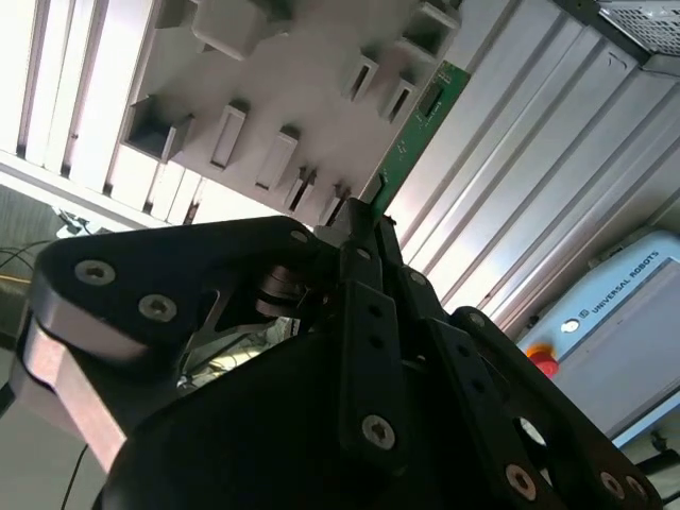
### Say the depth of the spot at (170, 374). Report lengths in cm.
roughly 7.5 cm

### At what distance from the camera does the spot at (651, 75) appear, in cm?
roughly 33.4 cm

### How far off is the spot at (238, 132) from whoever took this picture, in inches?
roughly 13.9 in

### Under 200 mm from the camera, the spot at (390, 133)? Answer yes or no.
no

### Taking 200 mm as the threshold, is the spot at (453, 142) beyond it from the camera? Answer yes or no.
yes

